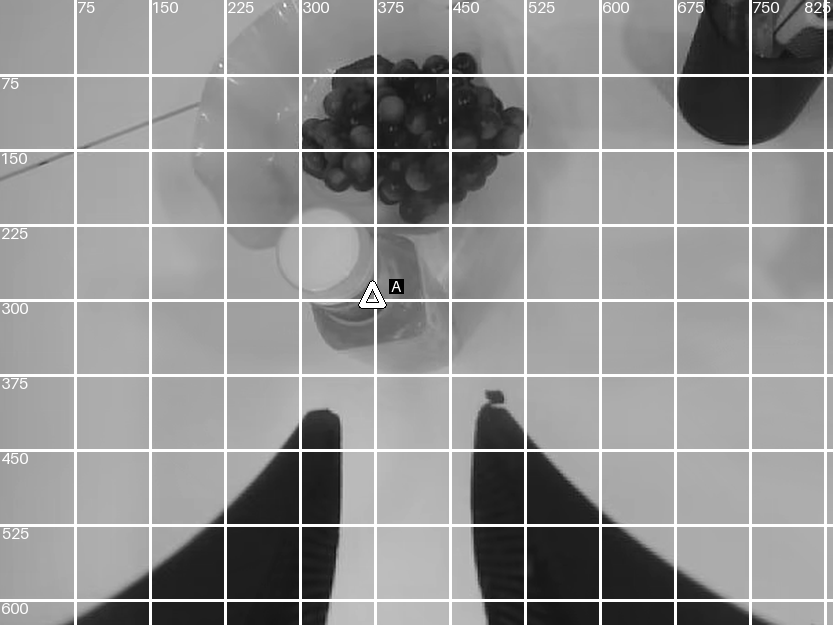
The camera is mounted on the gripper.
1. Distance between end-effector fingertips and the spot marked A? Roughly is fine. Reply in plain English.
About 194 mm.
